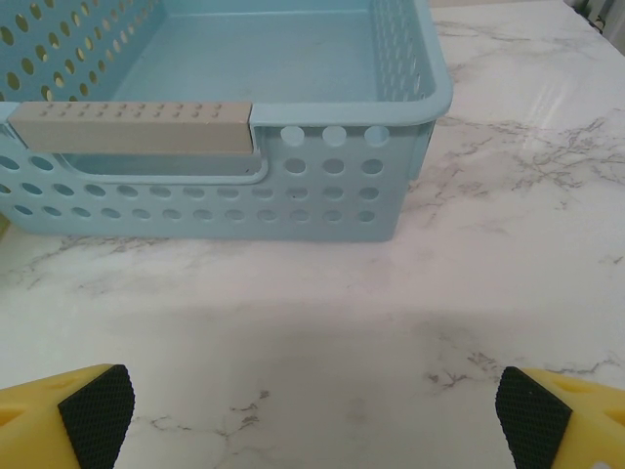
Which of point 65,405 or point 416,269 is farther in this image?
point 416,269

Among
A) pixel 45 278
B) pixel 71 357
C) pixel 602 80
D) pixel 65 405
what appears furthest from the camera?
pixel 602 80

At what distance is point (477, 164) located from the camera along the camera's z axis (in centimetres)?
22.4

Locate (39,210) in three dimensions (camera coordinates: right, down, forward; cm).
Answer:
(-12.6, -1.3, 17.7)

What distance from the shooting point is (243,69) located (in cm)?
29.3

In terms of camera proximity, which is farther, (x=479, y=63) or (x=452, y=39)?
(x=452, y=39)

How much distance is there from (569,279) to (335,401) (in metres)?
0.12

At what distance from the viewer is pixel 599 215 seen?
19.7cm

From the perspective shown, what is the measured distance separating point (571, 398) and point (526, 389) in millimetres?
10

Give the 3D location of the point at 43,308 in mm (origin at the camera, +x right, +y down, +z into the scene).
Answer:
(-124, 33, 176)

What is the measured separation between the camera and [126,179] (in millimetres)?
152

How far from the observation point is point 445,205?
0.673 feet

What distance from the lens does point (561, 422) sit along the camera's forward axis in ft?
0.23

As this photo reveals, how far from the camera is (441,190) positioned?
0.21 meters

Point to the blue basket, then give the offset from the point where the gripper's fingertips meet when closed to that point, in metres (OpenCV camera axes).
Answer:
(322,195), offset (0.004, -0.053, 0.065)

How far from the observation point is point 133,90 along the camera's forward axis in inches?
11.03

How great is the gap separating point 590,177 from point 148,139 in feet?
0.75

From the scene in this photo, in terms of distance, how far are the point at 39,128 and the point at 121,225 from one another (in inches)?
2.53
